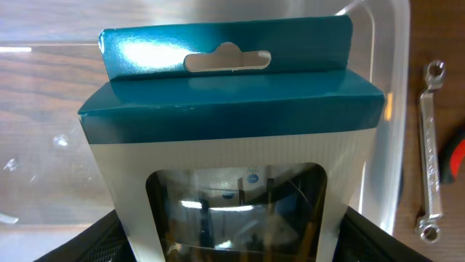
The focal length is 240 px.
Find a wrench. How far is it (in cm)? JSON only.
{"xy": [429, 153], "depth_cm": 21.4}
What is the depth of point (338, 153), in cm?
6.1
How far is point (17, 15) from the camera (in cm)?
18.4
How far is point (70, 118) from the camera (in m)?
0.197
